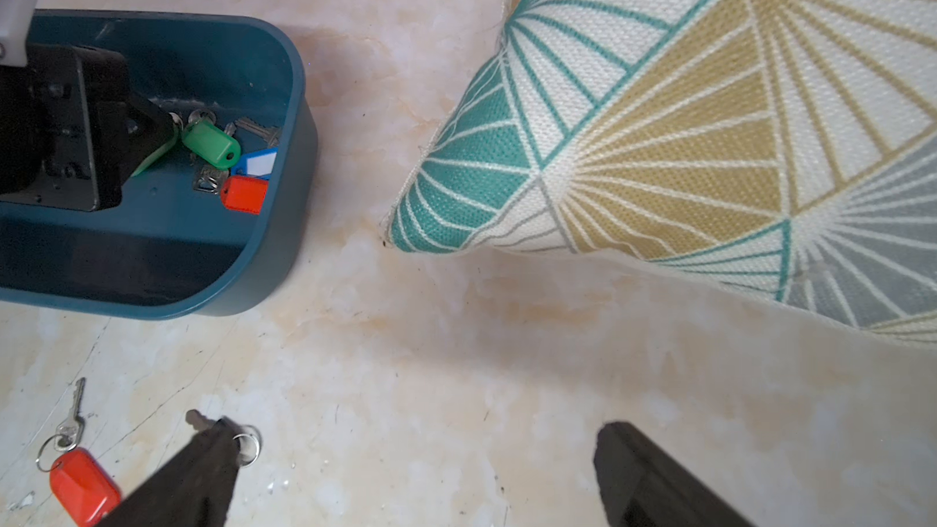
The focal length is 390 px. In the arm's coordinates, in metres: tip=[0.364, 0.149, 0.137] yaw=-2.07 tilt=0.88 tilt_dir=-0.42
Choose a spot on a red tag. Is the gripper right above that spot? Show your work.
Red tag: pixel (84, 488)
Where the gripper would land: (432, 437)
Offset right in the image ≈ -0.190 m
Offset up in the image ≈ -0.026 m
Image right, in the arm's axes = (cos(yaw), sin(yaw)) = (cos(-2.07), sin(-2.07)) = (-0.479, -0.878)
Image up, in the arm's axes = (-sin(yaw), cos(yaw)) = (0.878, -0.479)
Move = offset right × image right + offset up × image up = -0.190 × (-0.479, -0.878) + (-0.026) × (0.878, -0.479) = (0.068, 0.179) m
Target = tip + move = (0.364, 0.149) + (0.068, 0.179) = (0.432, 0.328) m
Distance to move = √(0.068² + 0.179²) = 0.191 m
Lined up (within 0.02 m)? 0.191 ≥ 0.02, so no
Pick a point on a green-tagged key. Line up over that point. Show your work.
Green-tagged key: pixel (219, 149)
Where the gripper would land: (432, 437)
Offset right in the image ≈ -0.146 m
Offset up in the image ≈ 0.167 m
Image right, in the arm's axes = (cos(yaw), sin(yaw)) = (cos(-2.07), sin(-2.07)) = (-0.479, -0.878)
Image up, in the arm's axes = (-sin(yaw), cos(yaw)) = (0.878, -0.479)
Move = offset right × image right + offset up × image up = -0.146 × (-0.479, -0.878) + 0.167 × (0.878, -0.479) = (0.217, 0.048) m
Target = tip + move = (0.364, 0.149) + (0.217, 0.048) = (0.581, 0.197) m
Distance to move = √(0.217² + 0.048²) = 0.222 m
Lined up already (within 0.02 m)? 0.222 ≥ 0.02, so no
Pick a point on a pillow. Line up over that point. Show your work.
Pillow: pixel (711, 111)
Where the gripper would land: (432, 437)
Offset right in the image ≈ 0.093 m
Offset up in the image ≈ 0.091 m
Image right, in the arm's axes = (cos(yaw), sin(yaw)) = (cos(-2.07), sin(-2.07)) = (-0.479, -0.878)
Image up, in the arm's axes = (-sin(yaw), cos(yaw)) = (0.878, -0.479)
Move = offset right × image right + offset up × image up = 0.093 × (-0.479, -0.878) + 0.091 × (0.878, -0.479) = (0.035, -0.125) m
Target = tip + move = (0.364, 0.149) + (0.035, -0.125) = (0.399, 0.024) m
Distance to move = √(0.035² + (-0.125)²) = 0.130 m
Lined up already (within 0.02 m)? 0.130 ≥ 0.02, so no
